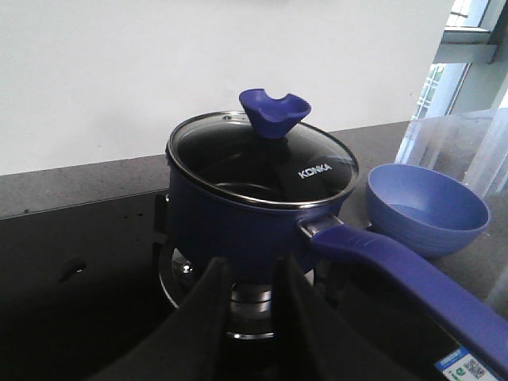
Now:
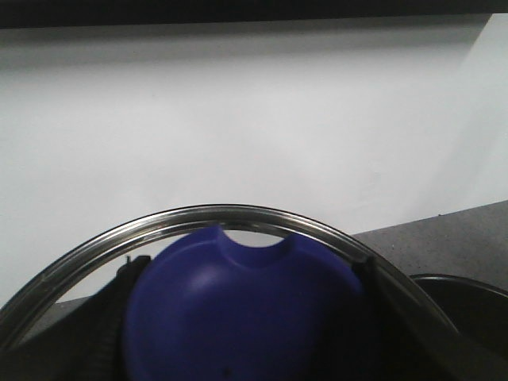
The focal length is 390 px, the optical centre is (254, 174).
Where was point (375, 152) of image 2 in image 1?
[226, 68]
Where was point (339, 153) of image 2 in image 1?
[195, 65]
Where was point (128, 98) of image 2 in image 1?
out of view
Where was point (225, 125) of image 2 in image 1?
[88, 20]
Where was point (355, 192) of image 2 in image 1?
[213, 105]
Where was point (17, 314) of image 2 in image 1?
moved
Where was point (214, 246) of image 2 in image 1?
moved
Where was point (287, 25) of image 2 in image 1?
out of view
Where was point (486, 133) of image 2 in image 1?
[315, 66]
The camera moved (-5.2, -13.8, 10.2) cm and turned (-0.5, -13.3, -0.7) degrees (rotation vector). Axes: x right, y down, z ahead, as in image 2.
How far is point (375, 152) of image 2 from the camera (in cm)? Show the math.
In image 1: (226, 68)
Lens distortion: small
Without the rotation = (226, 68) rotated by (0.5, 13.3, 0.7) degrees = (319, 63)
Disparity in y = 63 - 152 = -89 px
Pixels from centre = 63 - 174 = -111 px
Depth = (focal length * move down - pixels from centre * move ahead) / disparity = (390 * (-13.8) - (-111) * 10.2) / (-89) = (-5382 - (-1132.2)) / (-89) = -4249.8 / (-89) = 47.8 cm
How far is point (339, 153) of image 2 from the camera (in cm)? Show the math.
In image 1: (195, 65)
Lens distortion: small
Without the rotation = (195, 65) rotated by (0.5, 13.3, 0.7) degrees = (287, 62)
Disparity in y = 62 - 153 = -91 px
Pixels from centre = 62 - 174 = -112 px
Depth = (focal length * move down - pixels from centre * move ahead) / disparity = (390 * (-13.8) - (-112) * 10.2) / (-91) = (-5382 - (-1142.4)) / (-91) = -4239.6 / (-91) = 46.6 cm
